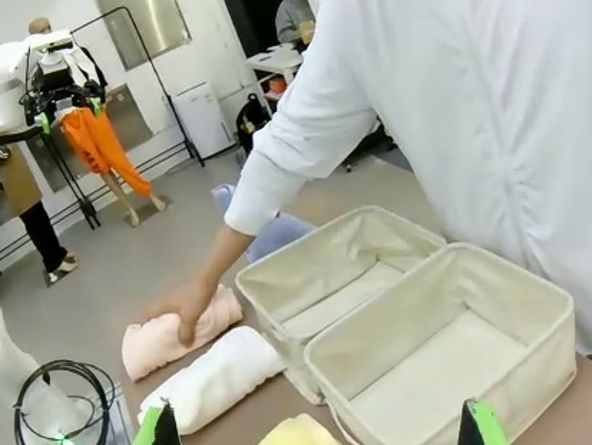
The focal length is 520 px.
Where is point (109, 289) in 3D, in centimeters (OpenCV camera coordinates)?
(-118.1, 40.6, 314.0)

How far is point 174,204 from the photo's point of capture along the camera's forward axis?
3894 mm

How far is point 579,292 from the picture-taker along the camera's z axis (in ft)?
2.034

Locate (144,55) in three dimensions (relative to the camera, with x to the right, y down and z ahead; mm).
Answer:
(-1323, -1460, 4265)

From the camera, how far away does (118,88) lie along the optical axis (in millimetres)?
4255

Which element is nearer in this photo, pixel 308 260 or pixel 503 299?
pixel 503 299

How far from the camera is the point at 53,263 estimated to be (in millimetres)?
3592

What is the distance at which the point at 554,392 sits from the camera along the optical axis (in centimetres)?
57.3

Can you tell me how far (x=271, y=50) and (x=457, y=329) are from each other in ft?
11.107

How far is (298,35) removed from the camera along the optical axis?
12.396ft

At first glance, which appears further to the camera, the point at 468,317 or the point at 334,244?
the point at 334,244

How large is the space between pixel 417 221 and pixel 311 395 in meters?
1.976

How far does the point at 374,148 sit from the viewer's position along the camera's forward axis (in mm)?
3442

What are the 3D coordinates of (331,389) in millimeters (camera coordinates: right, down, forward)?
(40, 188, 567)

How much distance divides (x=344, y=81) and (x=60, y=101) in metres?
0.520

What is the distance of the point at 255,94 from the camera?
3848mm

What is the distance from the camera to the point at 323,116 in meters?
0.731

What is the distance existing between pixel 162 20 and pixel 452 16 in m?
4.209

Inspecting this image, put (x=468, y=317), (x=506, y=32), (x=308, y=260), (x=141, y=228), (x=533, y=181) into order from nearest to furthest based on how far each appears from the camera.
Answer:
(x=506, y=32) → (x=533, y=181) → (x=468, y=317) → (x=308, y=260) → (x=141, y=228)

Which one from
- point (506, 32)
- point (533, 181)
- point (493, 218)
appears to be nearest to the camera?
point (506, 32)

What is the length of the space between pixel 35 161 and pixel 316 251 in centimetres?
389.8

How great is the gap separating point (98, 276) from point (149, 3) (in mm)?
2368

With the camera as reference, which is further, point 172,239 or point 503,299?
point 172,239
